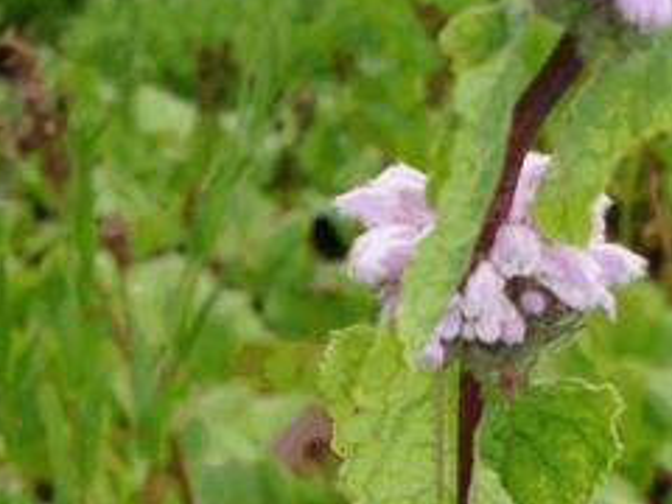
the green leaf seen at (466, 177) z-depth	40.7 centimetres.
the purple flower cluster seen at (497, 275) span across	4.6 centimetres.
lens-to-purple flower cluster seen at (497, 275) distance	42.9 centimetres.
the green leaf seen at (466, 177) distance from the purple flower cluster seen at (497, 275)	2.5 centimetres.
